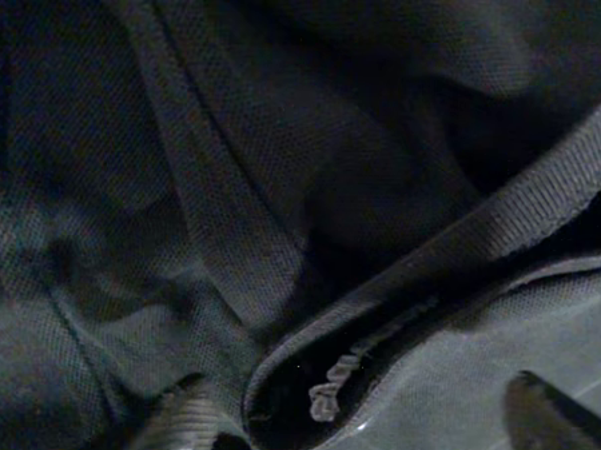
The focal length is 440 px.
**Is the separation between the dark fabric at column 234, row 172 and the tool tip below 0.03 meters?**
no

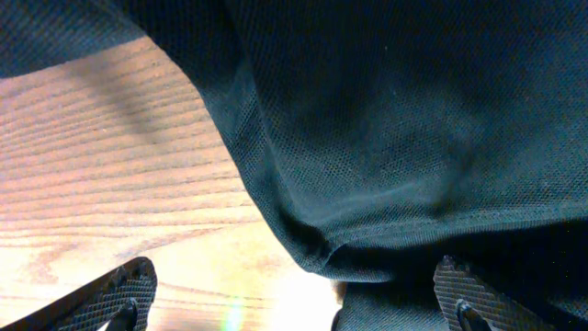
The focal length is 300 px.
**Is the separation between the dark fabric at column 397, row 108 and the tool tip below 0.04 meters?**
no

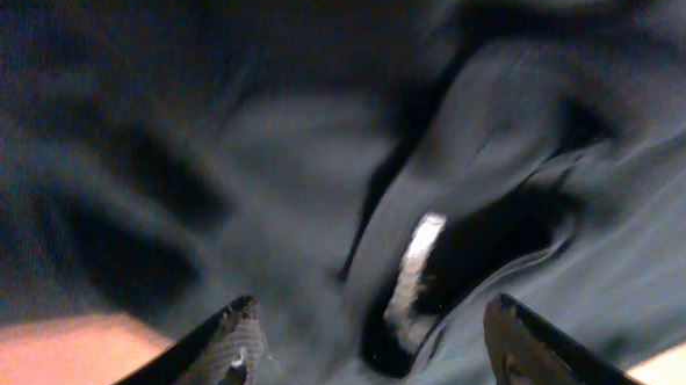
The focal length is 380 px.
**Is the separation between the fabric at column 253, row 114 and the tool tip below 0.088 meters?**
yes

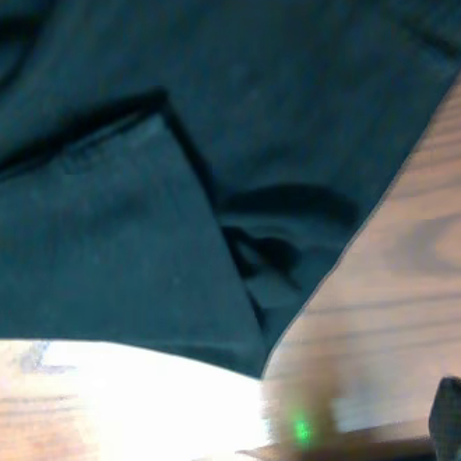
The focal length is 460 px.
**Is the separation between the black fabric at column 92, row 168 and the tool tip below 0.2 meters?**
yes

